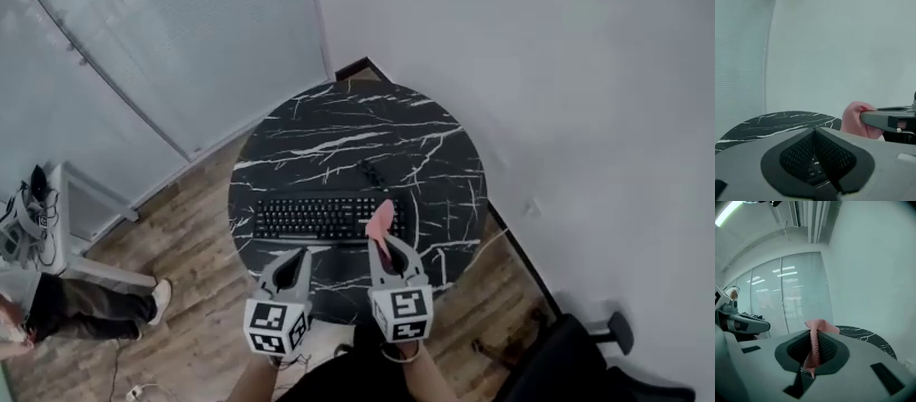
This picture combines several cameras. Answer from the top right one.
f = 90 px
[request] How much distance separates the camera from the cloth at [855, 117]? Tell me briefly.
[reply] Roughly 176 mm from the viewpoint.
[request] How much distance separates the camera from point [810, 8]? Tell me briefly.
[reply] Roughly 751 mm from the viewpoint.
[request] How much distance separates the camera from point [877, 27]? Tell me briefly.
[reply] Roughly 596 mm from the viewpoint.
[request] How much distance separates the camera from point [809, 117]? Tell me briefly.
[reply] Roughly 716 mm from the viewpoint.
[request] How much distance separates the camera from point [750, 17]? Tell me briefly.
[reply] Roughly 693 mm from the viewpoint.
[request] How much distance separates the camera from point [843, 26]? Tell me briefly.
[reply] Roughly 702 mm from the viewpoint.
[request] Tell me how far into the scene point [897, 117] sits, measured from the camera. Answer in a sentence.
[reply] The camera is 112 mm from point [897, 117].
